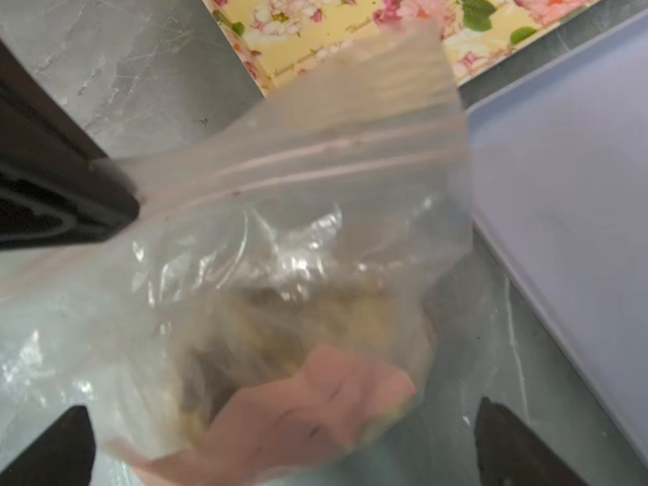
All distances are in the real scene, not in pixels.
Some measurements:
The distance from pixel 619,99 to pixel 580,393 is 12.8 centimeters.
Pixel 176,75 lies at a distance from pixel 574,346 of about 23.5 centimeters.
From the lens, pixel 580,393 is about 18.5 centimeters away.
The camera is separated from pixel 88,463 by 9.7 centimeters.
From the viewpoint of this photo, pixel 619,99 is 21.8 centimeters away.
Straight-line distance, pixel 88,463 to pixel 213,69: 20.8 centimeters.
